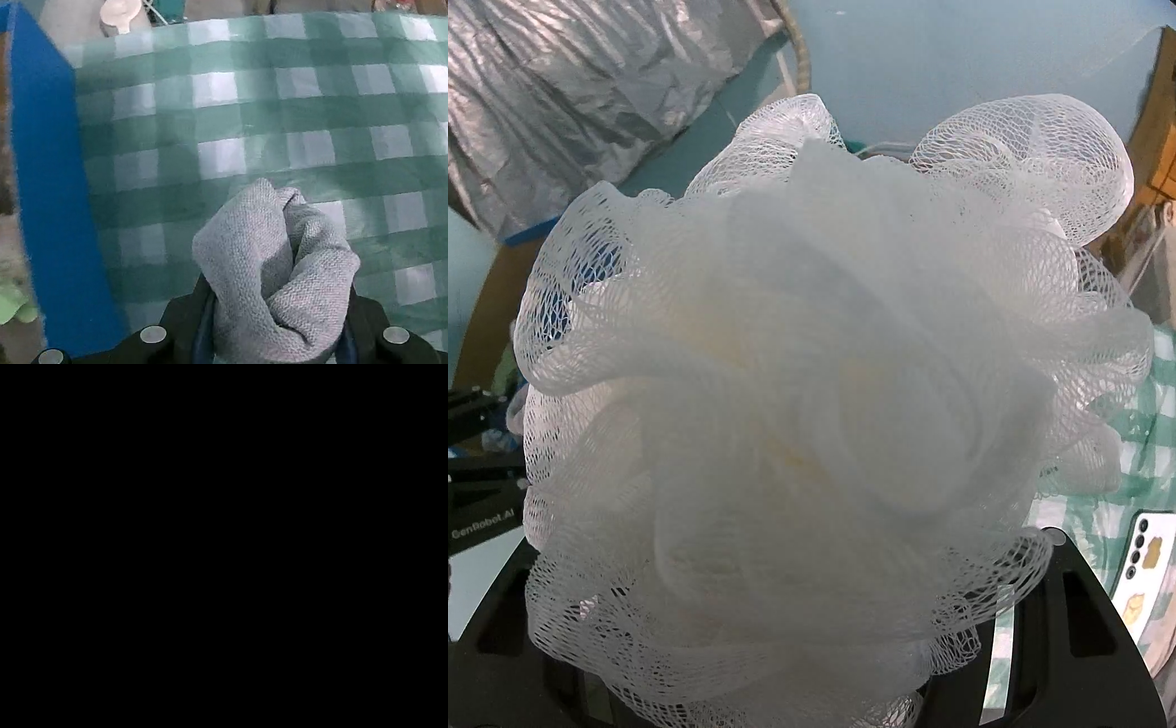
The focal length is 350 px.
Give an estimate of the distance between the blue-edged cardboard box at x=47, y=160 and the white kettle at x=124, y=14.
78.5 cm.

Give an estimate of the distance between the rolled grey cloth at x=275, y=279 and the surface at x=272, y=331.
1.6 cm.

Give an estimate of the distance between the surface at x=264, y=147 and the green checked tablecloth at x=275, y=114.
2.9 cm.

